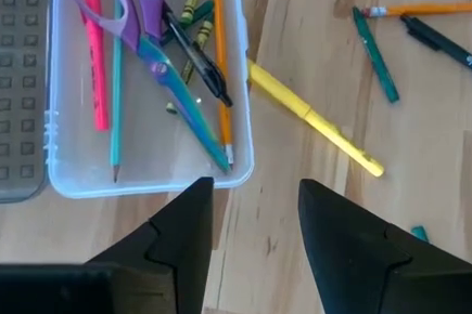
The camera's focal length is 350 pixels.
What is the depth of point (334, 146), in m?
0.276
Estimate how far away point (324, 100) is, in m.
0.283
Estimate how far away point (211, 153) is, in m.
0.260
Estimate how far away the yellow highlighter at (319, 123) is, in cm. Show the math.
Real span ≈ 13.0 cm
Endpoints: (250, 69), (383, 172)
Span in the image = √((383 - 250)² + (172 - 69)²) = 168 px
Distance = focal length · real span / span in the image = 350 · 13.0 / 168 = 27.1 cm
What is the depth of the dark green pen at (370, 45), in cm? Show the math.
Real span ≈ 8.7 cm
Endpoints: (353, 8), (395, 101)
Span in the image = √((395 - 353)² + (101 - 8)²) = 102 px
Distance = focal length · real span / span in the image = 350 · 8.7 / 102 = 29.9 cm
